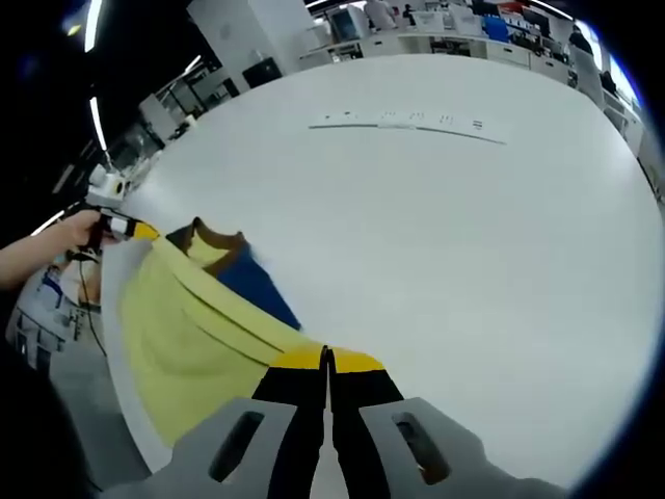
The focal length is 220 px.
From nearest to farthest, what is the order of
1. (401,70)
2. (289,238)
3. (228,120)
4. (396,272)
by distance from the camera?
(396,272) < (289,238) < (401,70) < (228,120)

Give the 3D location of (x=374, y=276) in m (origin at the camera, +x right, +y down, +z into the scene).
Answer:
(0.032, 0.018, 0.149)

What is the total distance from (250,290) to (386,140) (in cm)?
21.7

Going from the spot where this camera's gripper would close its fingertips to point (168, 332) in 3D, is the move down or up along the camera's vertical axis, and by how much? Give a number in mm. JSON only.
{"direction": "down", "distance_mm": 30}

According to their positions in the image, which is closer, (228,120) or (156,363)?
(156,363)

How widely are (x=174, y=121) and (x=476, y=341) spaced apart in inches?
258.42

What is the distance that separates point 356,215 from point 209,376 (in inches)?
7.11

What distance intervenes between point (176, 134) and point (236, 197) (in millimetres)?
1479

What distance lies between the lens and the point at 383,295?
13.9 cm

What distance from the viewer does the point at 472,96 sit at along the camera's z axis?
9.40 inches

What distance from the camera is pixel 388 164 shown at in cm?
20.6

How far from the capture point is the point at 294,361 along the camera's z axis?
0.089 metres

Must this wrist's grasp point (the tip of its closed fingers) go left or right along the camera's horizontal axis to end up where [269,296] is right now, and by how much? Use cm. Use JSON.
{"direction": "left", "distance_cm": 5.7}

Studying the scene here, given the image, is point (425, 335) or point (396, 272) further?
point (396, 272)

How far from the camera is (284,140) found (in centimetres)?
32.3

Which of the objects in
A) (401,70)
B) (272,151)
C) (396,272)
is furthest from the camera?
(401,70)

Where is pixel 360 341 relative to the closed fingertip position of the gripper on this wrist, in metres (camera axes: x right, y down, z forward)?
(0.009, 0.002, 0.001)

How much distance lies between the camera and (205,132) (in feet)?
2.288

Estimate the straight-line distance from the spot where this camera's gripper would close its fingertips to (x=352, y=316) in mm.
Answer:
17

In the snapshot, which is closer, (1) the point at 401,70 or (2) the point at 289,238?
(2) the point at 289,238

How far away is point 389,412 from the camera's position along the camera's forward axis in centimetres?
5.3

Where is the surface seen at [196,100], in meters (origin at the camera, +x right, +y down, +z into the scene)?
(-3.360, -3.837, 3.908)

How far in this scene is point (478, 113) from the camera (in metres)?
0.209

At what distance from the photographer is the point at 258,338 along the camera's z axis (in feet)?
0.476

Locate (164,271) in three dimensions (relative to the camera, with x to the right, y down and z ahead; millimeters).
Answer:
(-220, 29, 237)

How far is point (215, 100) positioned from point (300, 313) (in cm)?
602.8

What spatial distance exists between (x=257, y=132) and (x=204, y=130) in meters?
0.587
